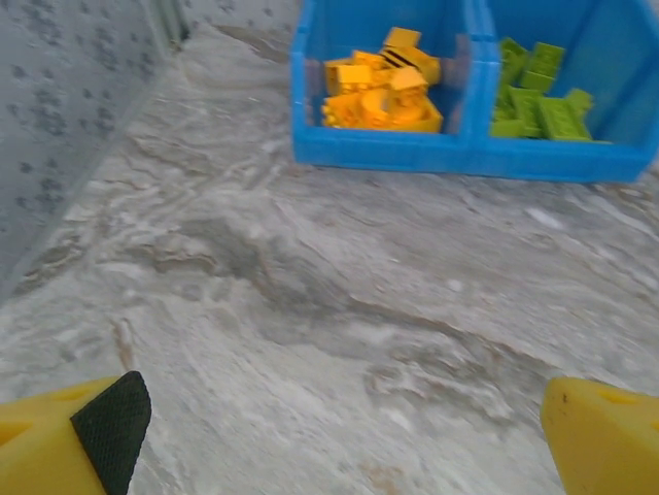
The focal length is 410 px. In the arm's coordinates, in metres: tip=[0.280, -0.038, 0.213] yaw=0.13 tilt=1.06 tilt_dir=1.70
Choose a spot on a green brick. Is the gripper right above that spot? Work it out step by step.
Green brick: pixel (561, 123)
Going straight down, the gripper lands at: (336, 481)
Offset right in the image ≈ 0.205 m
Offset up in the image ≈ 0.282 m
Image right, in the arm's axes = (cos(yaw), sin(yaw)) = (cos(0.13), sin(0.13)) = (0.992, 0.130)
Image up, in the arm's axes = (-sin(yaw), cos(yaw)) = (-0.130, 0.992)
Move = offset right · image right + offset up · image up = 0.205 · (0.992, 0.130) + 0.282 · (-0.130, 0.992) = (0.167, 0.306) m
Goal = tip + move = (0.280, -0.038) + (0.167, 0.306) = (0.447, 0.268) m
Distance to move = √(0.167² + 0.306²) = 0.349 m
Lined up (within 0.02 m)? 0.349 ≥ 0.02, so no
